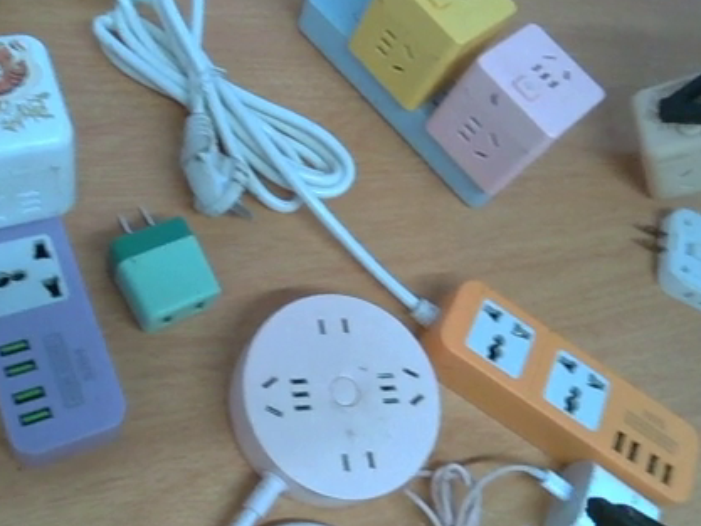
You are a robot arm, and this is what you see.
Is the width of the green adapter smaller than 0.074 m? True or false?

true

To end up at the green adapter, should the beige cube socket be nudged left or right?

left

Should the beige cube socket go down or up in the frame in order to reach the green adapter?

down

